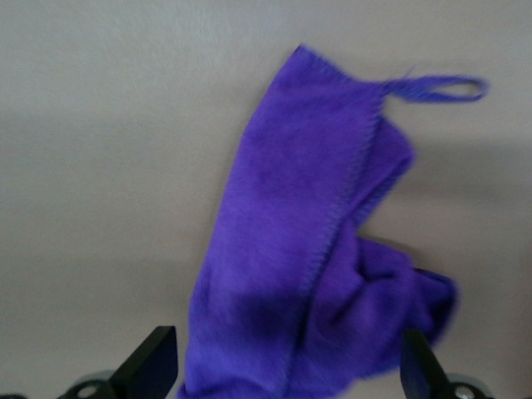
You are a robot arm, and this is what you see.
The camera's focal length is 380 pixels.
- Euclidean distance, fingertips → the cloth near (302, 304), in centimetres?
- 2.2 centimetres
